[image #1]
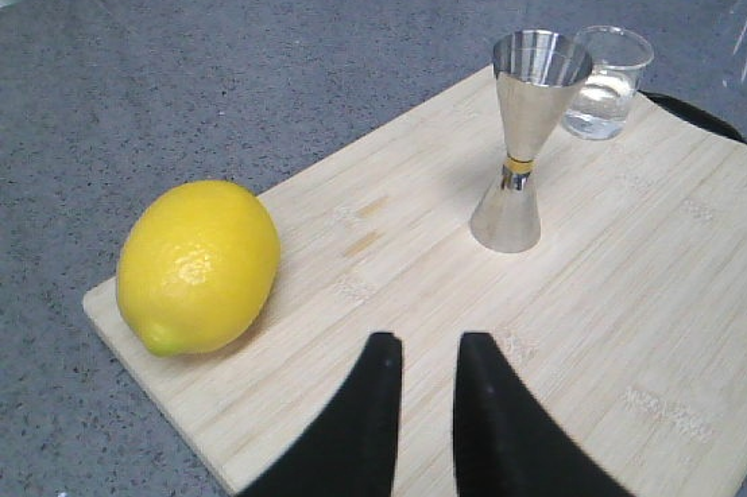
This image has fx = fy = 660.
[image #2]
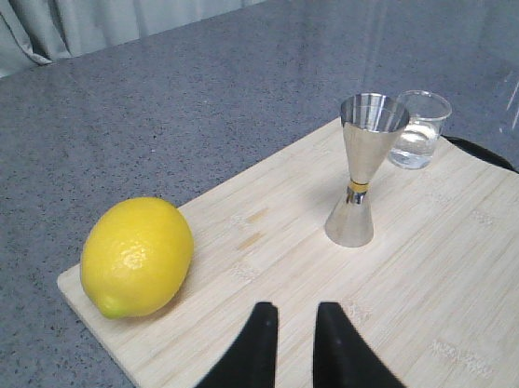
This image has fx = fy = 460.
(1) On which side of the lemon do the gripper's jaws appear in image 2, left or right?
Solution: right
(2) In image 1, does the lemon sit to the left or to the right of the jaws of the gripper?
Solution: left
